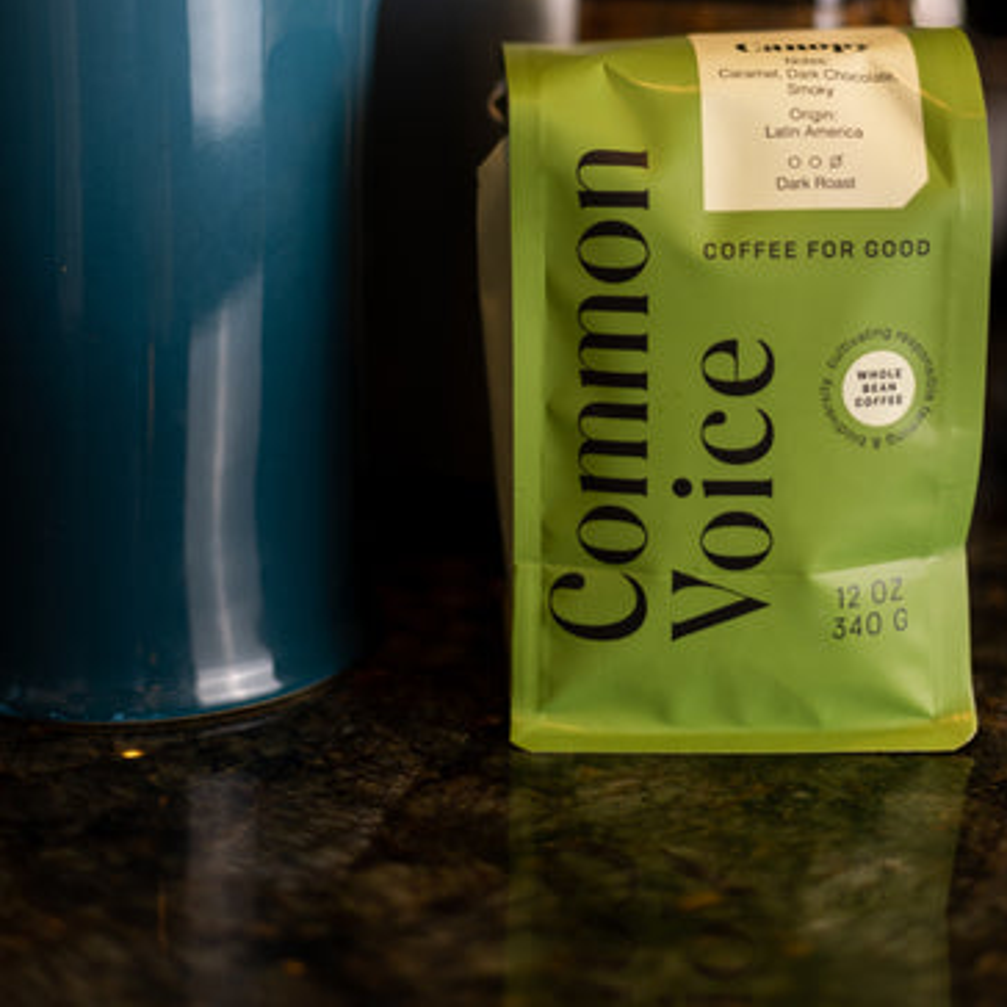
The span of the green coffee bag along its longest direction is 0.199 metres.
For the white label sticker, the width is 0.062 metres.
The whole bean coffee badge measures 0.034 metres across.
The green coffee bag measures 0.136 metres across.
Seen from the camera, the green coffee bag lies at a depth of 0.880 metres.
